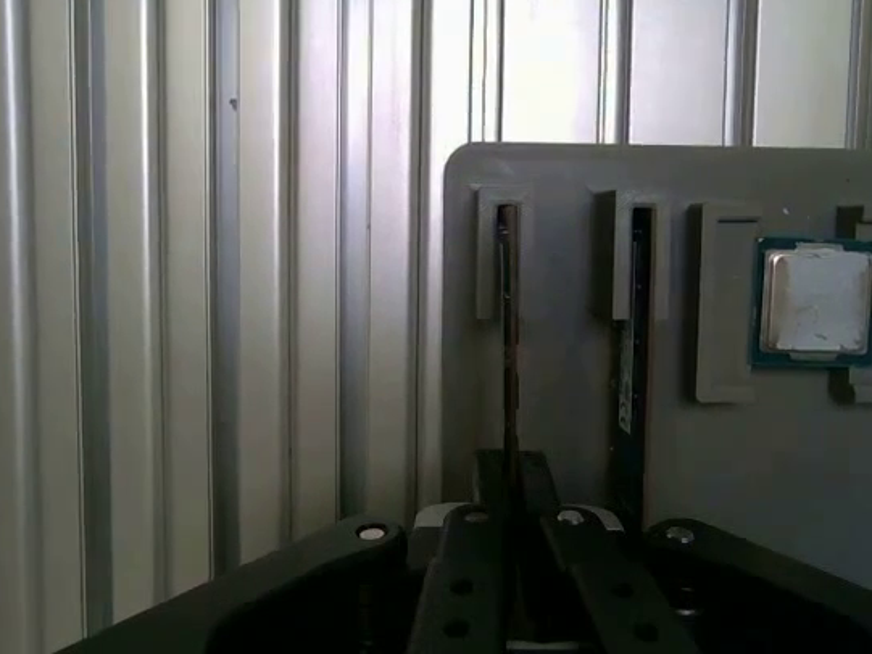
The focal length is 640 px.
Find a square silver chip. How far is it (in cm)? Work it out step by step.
Location: (819, 284)
Edge pixels: (813, 357), (820, 244)
Apparent span = √((820 − 813)² + (357 − 244)²) = 113 px
Real span ≈ 3.2 cm
Depth = focal length × real span / apparent span = 640 × 3.2 / 113 = 18.1 cm
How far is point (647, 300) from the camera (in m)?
0.168
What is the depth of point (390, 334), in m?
0.196
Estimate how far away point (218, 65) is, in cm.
19.1
